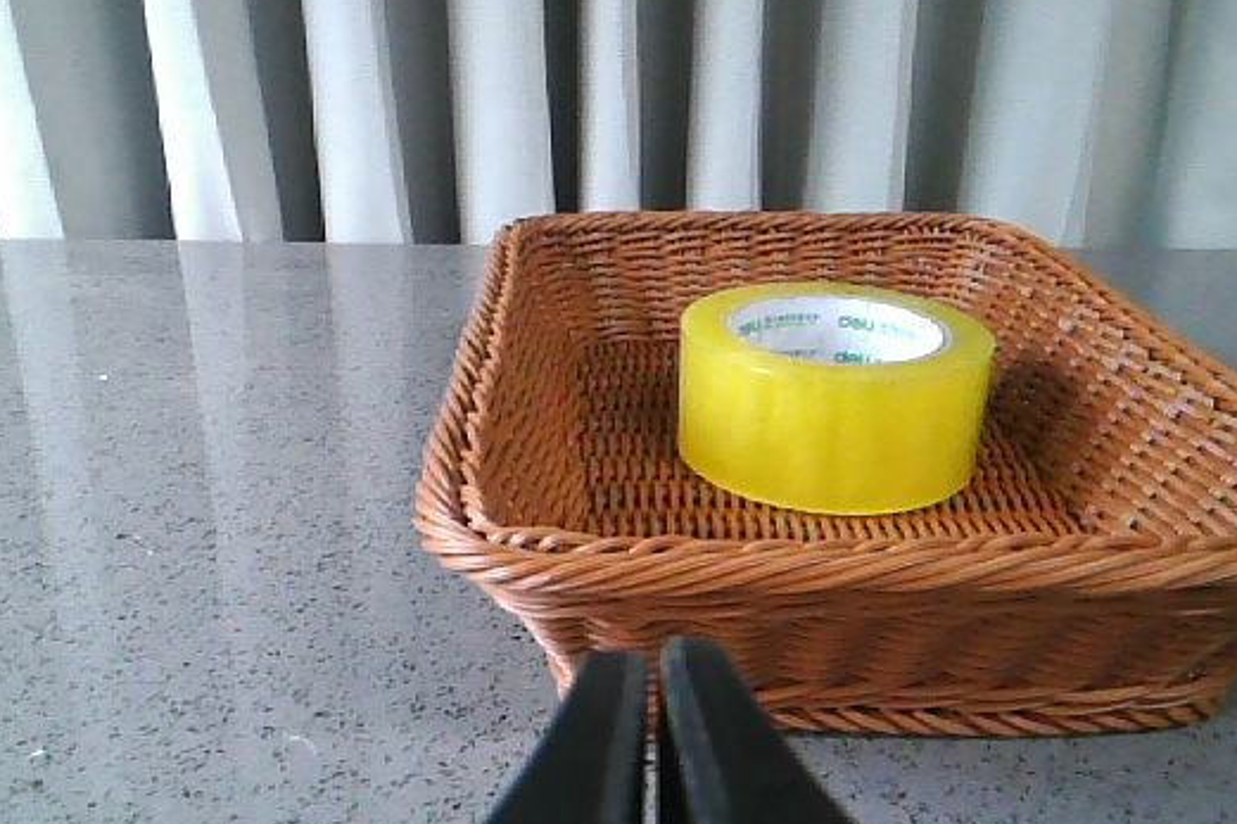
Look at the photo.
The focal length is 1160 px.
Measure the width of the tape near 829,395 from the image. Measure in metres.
About 0.106 metres
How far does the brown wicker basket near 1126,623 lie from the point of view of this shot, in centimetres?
About 27.5 centimetres
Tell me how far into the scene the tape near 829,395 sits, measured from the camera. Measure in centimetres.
About 37.4 centimetres
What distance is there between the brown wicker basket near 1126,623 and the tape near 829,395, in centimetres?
About 12.7 centimetres
